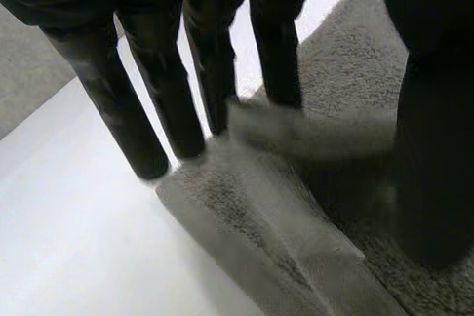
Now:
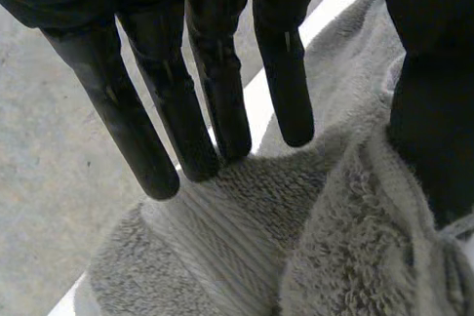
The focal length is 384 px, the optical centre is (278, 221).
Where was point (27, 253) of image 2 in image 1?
[0, 52]
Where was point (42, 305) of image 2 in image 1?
[14, 113]
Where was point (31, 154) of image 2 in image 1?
out of view
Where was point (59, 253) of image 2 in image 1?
[35, 61]
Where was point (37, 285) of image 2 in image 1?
[10, 91]
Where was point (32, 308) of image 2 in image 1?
[3, 114]
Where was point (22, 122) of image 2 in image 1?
out of view
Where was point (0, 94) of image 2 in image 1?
out of view
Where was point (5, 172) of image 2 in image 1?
out of view
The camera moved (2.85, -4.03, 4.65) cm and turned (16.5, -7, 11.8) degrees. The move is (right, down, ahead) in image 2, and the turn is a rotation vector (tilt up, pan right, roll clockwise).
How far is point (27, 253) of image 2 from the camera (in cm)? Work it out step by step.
In image 1: (0, 52)
Lens distortion: small
With the camera's turn undone = (0, 52) rotated by (-16.5, 7, -11.8) degrees = (65, 226)
Disparity in x = 65 - 27 = 38 px
Pixels from centre = 65 - 278 = -213 px
Depth = (focal length * move right - pixels from centre * move ahead) / disparity = (384 * 2.85 - (-213) * 4.65) / 38 = (1094.4 - (-990.45)) / 38 = 2084.85 / 38 = 54.9 cm
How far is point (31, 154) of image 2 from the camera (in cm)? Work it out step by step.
In image 1: out of view, so can't triangulate
Depth: about 53.7 cm
